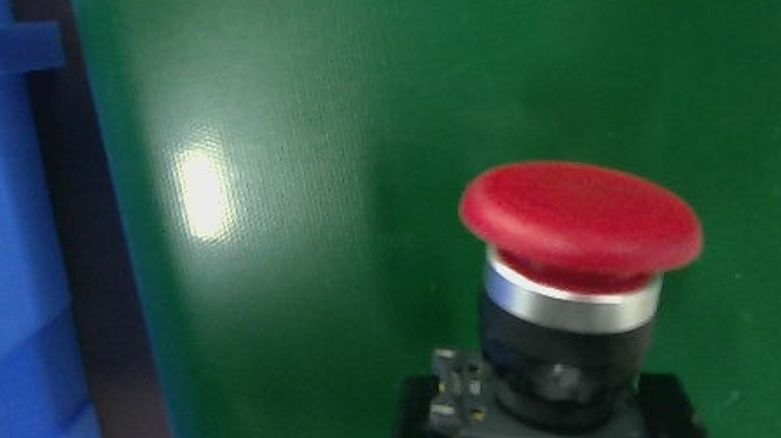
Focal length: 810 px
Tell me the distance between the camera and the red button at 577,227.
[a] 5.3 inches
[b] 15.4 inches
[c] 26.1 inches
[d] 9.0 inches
a
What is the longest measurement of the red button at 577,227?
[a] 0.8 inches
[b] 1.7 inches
b
